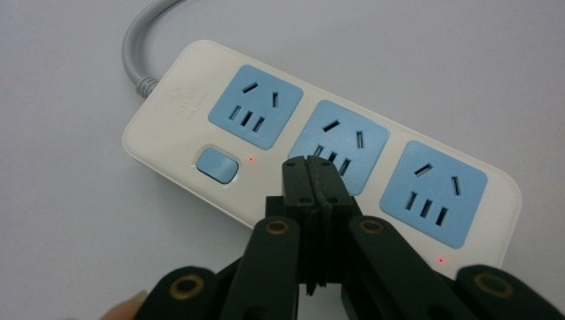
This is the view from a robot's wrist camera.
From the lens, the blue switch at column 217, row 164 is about 13 cm away.
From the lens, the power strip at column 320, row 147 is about 12 cm away.
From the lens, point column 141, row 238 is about 15 cm away.
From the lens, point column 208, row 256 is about 14 cm away.
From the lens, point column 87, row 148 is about 17 cm away.
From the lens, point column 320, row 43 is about 18 cm away.
